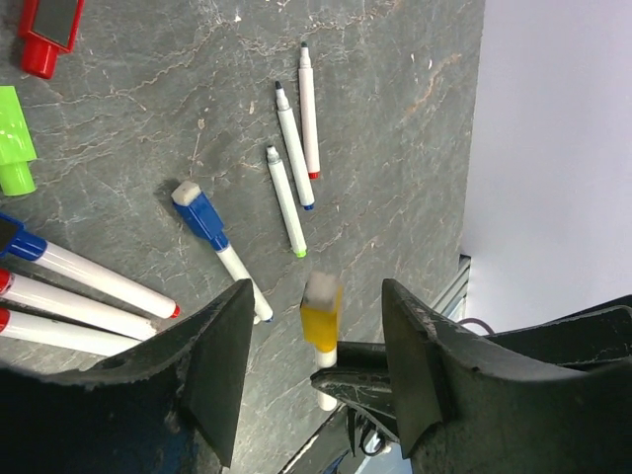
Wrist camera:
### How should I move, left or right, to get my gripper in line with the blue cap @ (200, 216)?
Left, as far as I can tell.

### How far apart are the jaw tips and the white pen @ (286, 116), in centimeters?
Approximately 12.7 centimeters.

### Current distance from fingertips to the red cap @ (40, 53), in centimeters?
Approximately 12.4 centimeters.

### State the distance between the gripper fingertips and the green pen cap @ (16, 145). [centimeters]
roughly 11.2 centimeters

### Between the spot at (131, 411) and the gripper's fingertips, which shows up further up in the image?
In the image, the gripper's fingertips appear further up.

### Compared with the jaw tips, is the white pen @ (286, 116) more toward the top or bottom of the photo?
The white pen @ (286, 116) is nearer the top of the photo than the jaw tips.

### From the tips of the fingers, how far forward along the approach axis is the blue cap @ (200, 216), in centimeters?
Estimated 4.9 centimeters.

